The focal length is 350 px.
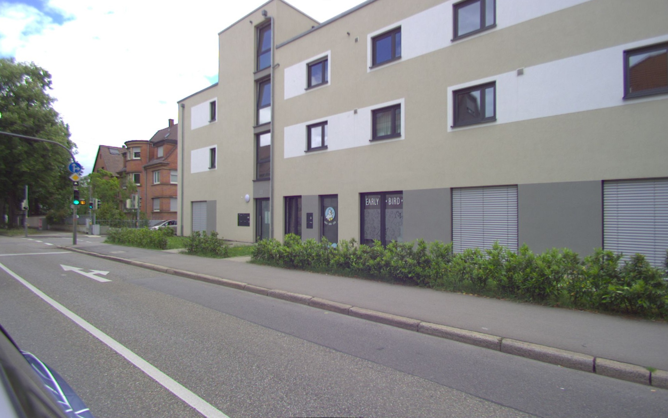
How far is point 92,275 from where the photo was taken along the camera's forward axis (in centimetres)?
962

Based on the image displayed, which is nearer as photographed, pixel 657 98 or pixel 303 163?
pixel 657 98

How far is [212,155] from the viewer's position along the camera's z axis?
22.0 metres

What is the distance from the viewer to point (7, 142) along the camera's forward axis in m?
34.6

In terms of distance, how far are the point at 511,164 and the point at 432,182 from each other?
2500 mm

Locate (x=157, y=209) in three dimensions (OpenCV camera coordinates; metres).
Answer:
(-18.13, 0.14, 36.81)

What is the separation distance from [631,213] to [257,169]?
15592 millimetres

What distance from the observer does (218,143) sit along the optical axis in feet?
69.7

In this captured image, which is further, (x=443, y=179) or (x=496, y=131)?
(x=443, y=179)

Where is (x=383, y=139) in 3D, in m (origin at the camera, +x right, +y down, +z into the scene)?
(2.11, -2.56, 13.30)

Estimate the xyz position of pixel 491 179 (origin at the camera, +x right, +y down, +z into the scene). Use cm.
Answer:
(501, -85, 1069)

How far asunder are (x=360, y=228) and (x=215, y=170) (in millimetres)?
11352

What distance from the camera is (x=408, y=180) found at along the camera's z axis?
496 inches

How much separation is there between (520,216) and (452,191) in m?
2.22

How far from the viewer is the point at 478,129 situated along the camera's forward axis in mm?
10996

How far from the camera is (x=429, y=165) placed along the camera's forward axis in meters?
12.0

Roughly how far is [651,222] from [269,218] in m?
14.7

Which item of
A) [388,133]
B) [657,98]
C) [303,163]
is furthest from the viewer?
[303,163]

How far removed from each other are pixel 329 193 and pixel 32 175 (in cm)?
3859

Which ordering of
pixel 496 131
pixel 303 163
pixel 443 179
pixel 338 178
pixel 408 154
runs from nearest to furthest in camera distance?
pixel 496 131 < pixel 443 179 < pixel 408 154 < pixel 338 178 < pixel 303 163

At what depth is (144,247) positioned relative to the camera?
54.6 ft

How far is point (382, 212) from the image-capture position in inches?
532

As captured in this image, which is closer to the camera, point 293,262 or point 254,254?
point 293,262
